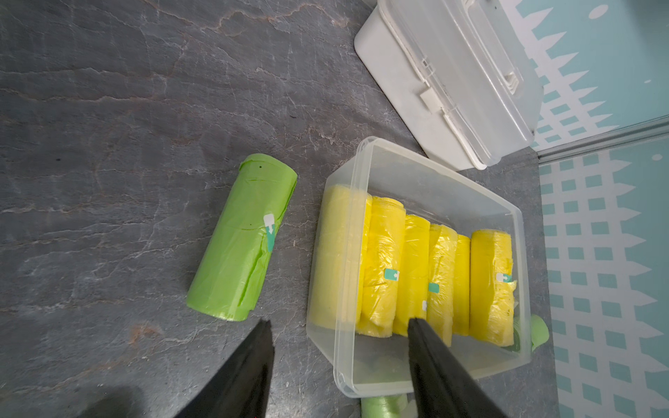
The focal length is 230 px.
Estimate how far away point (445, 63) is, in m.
0.283
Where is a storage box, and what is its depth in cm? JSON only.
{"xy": [416, 183], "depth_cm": 28.9}
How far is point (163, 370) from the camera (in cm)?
18.0
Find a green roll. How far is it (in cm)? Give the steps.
Position in the image: (228, 280)
Endpoints: (216, 226), (272, 249)
Span in the image = √((272 − 216)² + (249 − 226)²) = 61 px
Actual span ≈ 4.7 cm
Distance from the camera = focal length × actual span ÷ span in the image = 230 × 4.7 ÷ 61 = 17.7 cm
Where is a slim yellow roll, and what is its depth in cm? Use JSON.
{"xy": [493, 283], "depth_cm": 30.7}
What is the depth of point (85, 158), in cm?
17.4
